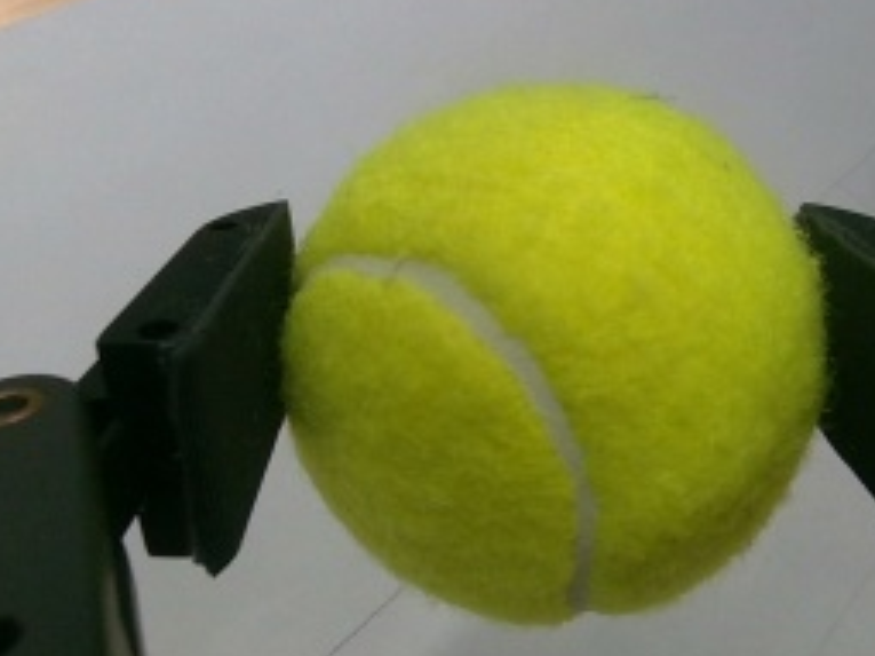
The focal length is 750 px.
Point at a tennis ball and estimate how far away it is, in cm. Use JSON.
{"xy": [550, 345], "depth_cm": 7.7}
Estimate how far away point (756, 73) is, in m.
0.36
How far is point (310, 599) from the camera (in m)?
0.20
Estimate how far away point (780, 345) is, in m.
0.09
